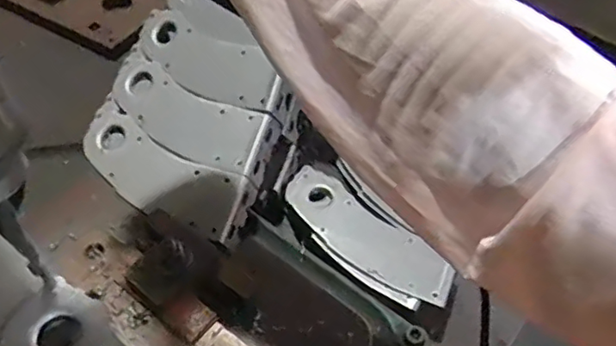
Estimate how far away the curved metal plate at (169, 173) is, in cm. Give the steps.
Endpoints: (86, 132), (243, 222)
Actual span ≈ 16.3 cm
Apparent span = √((243 - 86)² + (222 - 132)²) = 181 px
Focal length ≈ 570 px
Depth = focal length × actual span / apparent span = 570 × 16.3 / 181 = 51.3 cm
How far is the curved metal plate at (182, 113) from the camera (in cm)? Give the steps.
Endpoints: (113, 83), (264, 158)
Actual span ≈ 15.8 cm
Apparent span = √((264 - 113)² + (158 - 83)²) = 169 px
Depth = focal length × actual span / apparent span = 570 × 15.8 / 169 = 53.3 cm
